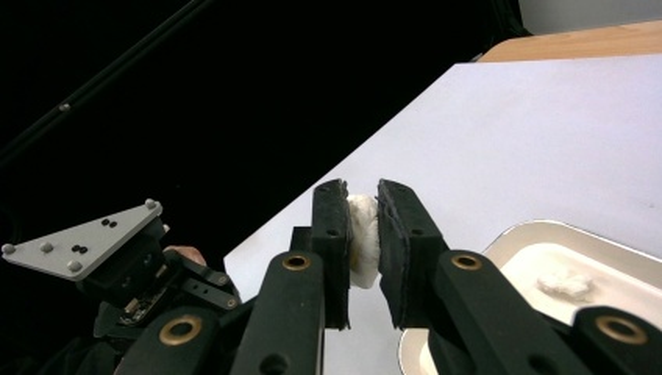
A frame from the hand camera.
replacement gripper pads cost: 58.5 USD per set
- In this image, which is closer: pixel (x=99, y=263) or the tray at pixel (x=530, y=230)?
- Pixel (x=99, y=263).
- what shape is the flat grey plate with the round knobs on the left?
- It's roughly triangular.
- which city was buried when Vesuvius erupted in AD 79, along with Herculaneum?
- Pompeii was buried in that eruption.
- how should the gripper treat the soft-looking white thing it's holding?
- Use a light, steady grip so it doesn't get squashed or torn.
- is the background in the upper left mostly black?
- Yes, that area is almost entirely black.
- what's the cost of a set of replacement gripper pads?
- A set costs 58.5 USD.
